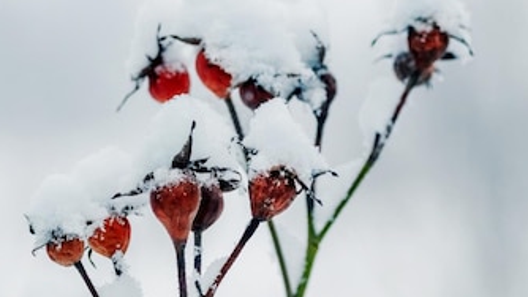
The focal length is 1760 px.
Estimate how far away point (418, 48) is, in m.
0.517
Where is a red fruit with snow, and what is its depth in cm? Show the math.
Position in the image: (176, 206)
Edge pixels: (173, 240), (182, 176)
Apparent size = sqrt((182 - 173)^2 + (240 - 176)^2) = 65 px
True size: about 1.7 cm
Depth = focal length * true size / apparent size = 1760 * 1.7 / 65 = 46.0 cm
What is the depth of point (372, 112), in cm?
52.6
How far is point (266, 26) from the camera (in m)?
0.507
